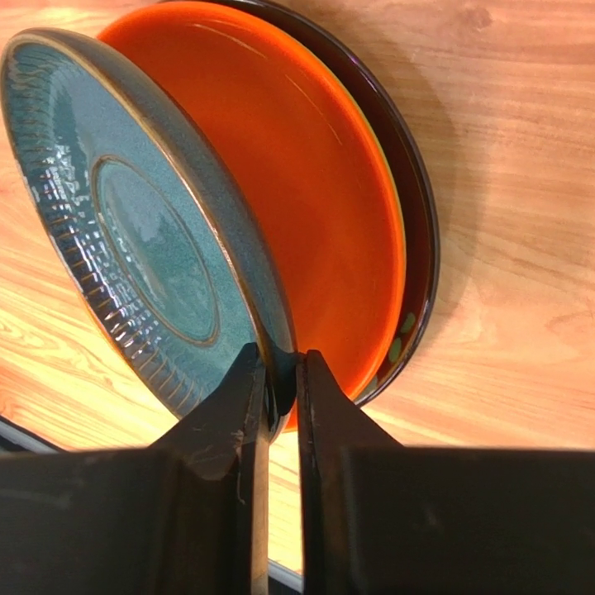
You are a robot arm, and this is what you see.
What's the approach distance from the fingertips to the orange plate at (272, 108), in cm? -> about 5.4cm
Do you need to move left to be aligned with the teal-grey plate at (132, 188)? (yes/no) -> yes
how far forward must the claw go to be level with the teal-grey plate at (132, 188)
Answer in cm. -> about 4.9cm
